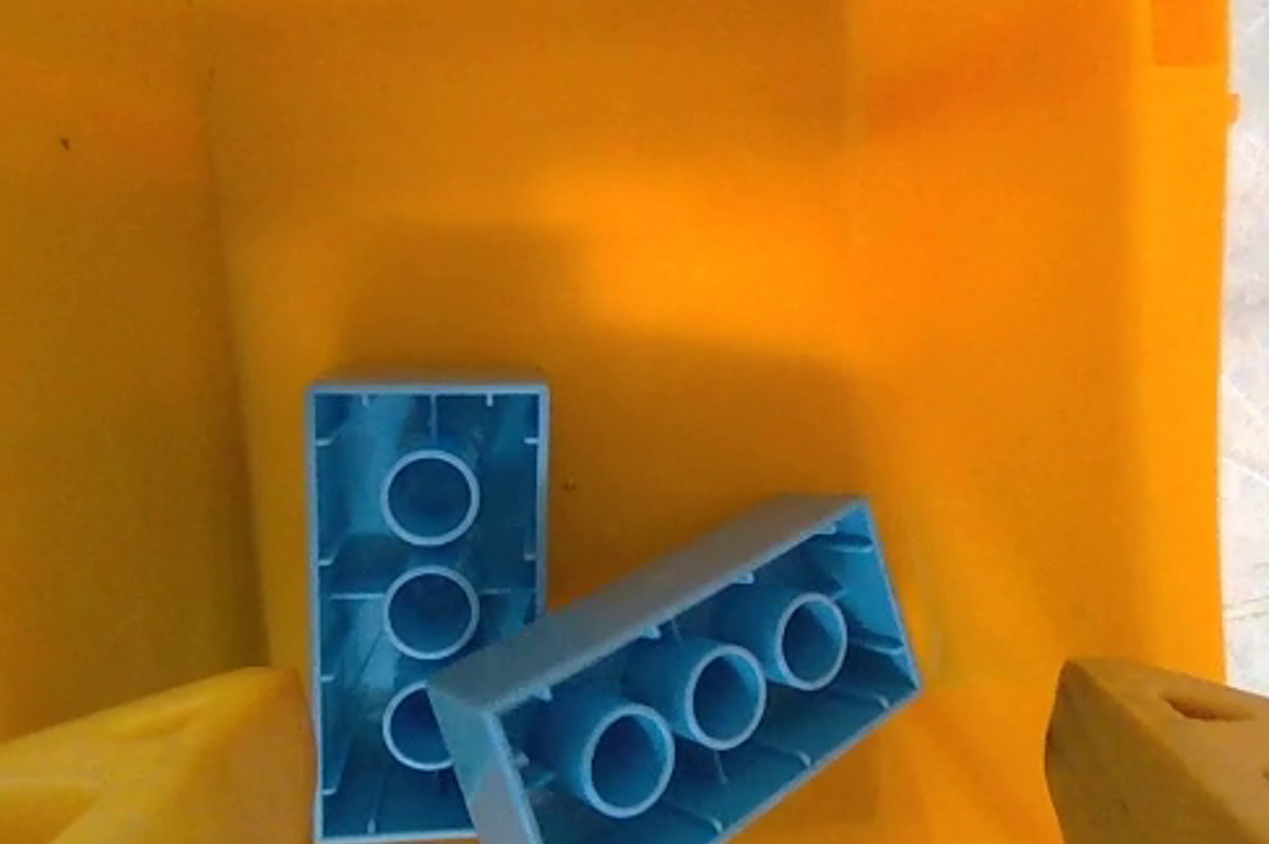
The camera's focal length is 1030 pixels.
> How broad is the long blue lego at x=655, y=712? No need to be exact.
~3 centimeters
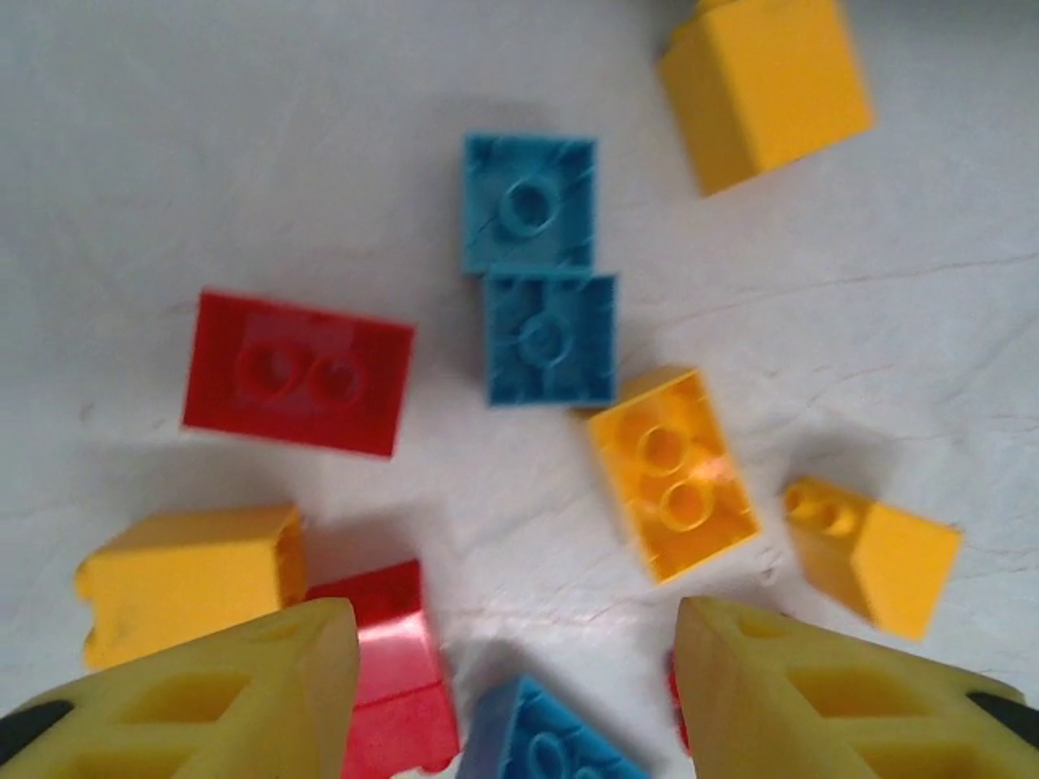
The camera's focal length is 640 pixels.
> How broad is the blue brick at x=528, y=210? No need to be exact.
~3 centimeters
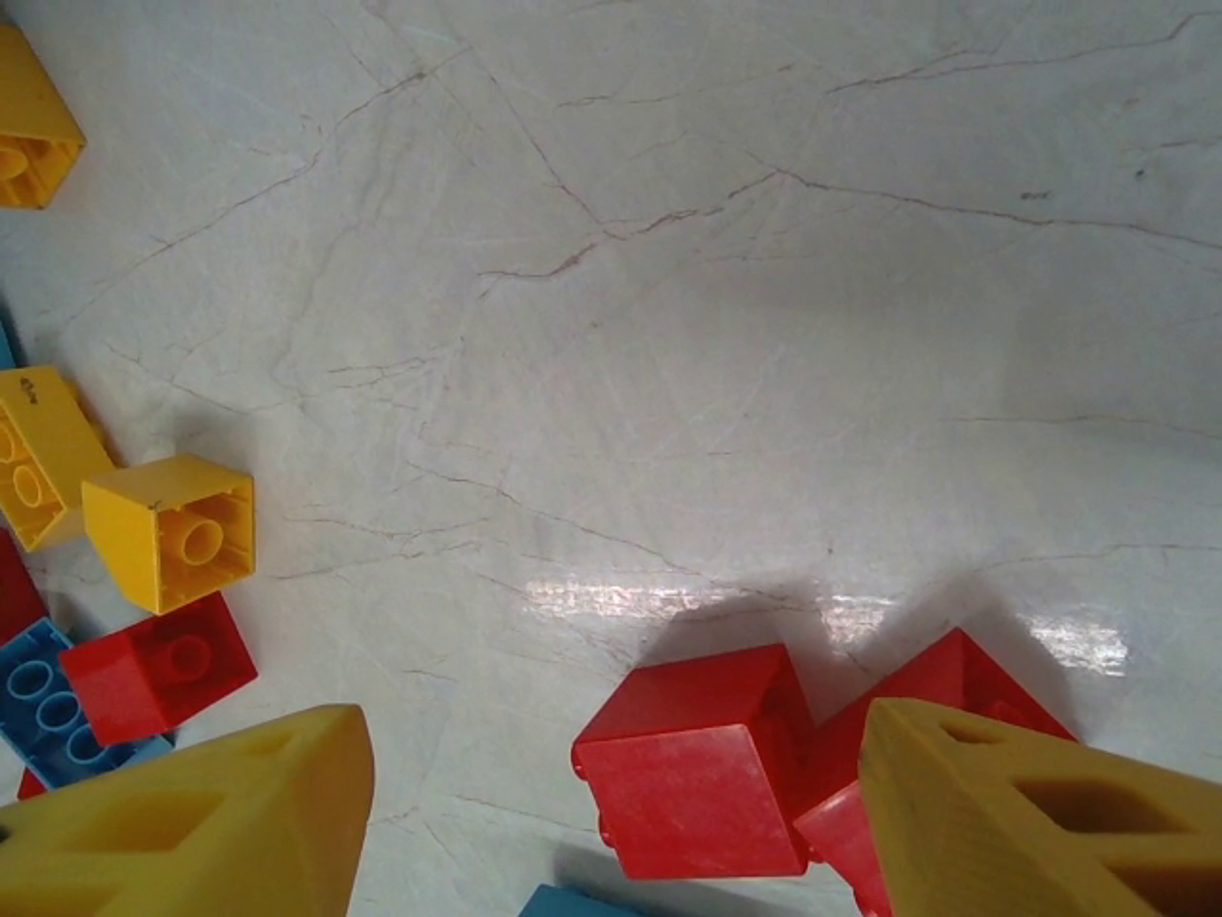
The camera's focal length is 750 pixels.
> How broad is the red lego at x=146, y=677? No need to be exact.
~3 centimeters
